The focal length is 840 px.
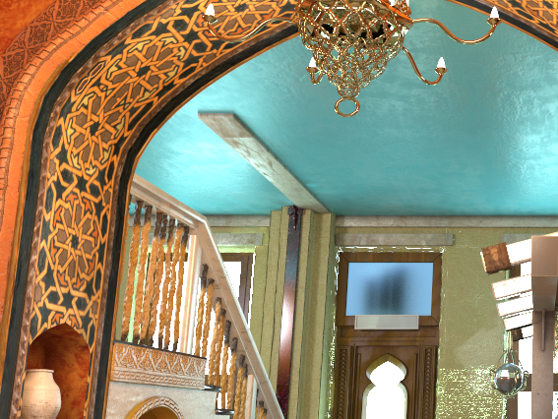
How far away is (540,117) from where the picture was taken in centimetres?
810

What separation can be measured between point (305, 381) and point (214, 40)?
7043mm

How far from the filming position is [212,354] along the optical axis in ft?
25.7

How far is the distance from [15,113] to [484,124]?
15.4ft

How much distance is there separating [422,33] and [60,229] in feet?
9.75

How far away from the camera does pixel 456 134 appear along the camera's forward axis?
8.83 metres

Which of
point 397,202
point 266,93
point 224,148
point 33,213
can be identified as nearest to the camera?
point 33,213

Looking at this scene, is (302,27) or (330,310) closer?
(302,27)

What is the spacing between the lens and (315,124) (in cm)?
900

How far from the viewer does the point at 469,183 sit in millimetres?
10536

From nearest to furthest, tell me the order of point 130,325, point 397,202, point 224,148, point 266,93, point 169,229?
point 169,229 < point 266,93 < point 224,148 < point 397,202 < point 130,325

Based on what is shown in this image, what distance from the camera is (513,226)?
39.1 ft

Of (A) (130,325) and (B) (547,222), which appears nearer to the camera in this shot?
(B) (547,222)

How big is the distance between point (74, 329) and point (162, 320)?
1389mm

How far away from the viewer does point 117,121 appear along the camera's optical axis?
5878mm

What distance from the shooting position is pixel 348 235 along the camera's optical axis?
12599 millimetres

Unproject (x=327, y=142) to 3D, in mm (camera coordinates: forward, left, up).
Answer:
(9506, -492, 733)

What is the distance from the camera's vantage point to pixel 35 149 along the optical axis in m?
5.24

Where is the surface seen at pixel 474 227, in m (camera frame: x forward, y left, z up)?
(12.13, -2.73, -0.24)

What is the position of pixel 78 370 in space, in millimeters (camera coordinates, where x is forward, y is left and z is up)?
(5703, 1139, -984)

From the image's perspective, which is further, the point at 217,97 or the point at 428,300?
the point at 428,300

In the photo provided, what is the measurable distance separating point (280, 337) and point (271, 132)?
11.8 ft

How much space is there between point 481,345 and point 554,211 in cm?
218
